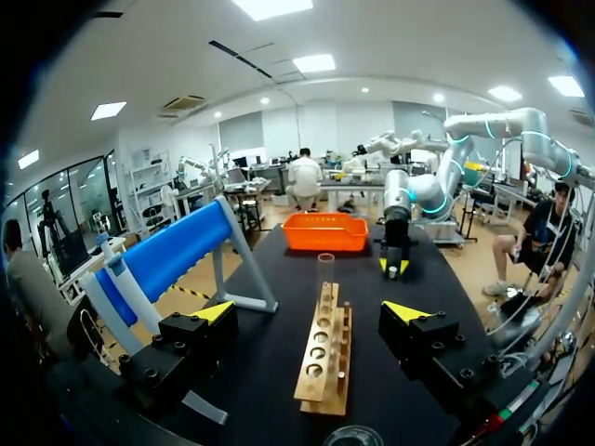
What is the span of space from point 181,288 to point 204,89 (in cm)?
340.0

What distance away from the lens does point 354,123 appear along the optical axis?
457.5cm

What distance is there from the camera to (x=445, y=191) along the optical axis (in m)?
0.545

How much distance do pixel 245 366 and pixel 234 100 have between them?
4.636 meters

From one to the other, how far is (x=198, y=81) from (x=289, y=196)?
272.8 cm

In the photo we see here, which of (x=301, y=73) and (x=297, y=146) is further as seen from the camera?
(x=297, y=146)

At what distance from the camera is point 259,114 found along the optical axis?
500.9cm

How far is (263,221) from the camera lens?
3.299m

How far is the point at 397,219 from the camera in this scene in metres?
0.490

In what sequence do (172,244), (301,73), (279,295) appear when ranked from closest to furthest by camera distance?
(172,244) < (279,295) < (301,73)

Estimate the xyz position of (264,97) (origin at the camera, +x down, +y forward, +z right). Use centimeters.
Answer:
(-309.8, 365.3, -97.3)

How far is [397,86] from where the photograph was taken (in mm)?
2984

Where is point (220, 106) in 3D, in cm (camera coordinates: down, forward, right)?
(-295.1, 358.8, -201.3)

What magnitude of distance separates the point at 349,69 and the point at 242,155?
418.2 centimetres

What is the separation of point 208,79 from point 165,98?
3.177 feet

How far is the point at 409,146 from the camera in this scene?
1.505 metres

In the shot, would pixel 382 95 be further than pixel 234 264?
Yes

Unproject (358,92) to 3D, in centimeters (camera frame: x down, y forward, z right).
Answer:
(-329.6, 366.4, 119.9)

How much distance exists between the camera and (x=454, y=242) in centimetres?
204.7

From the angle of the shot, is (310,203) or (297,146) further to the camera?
(297,146)

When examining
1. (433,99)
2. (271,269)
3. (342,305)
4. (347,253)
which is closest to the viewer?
(342,305)

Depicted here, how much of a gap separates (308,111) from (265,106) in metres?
1.173

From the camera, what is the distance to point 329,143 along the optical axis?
15.828ft
